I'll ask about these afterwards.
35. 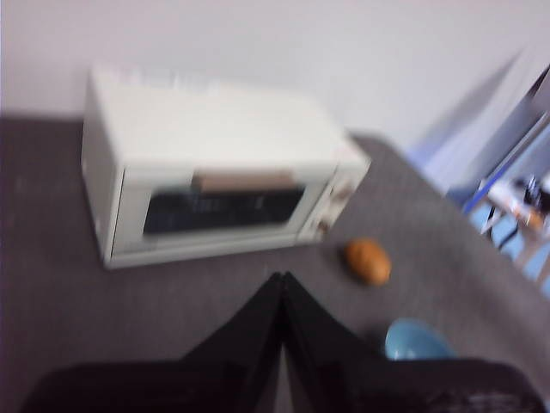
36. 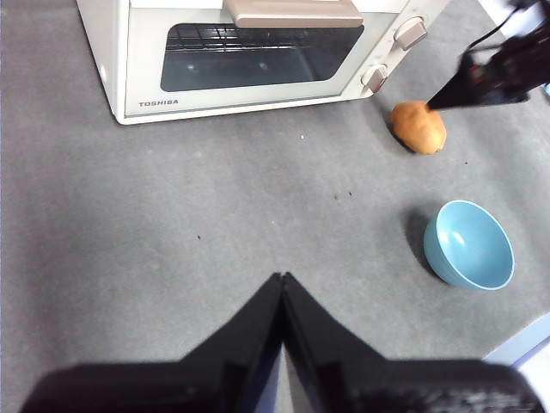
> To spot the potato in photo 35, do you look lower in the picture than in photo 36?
yes
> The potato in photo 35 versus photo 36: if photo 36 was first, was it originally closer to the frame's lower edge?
no
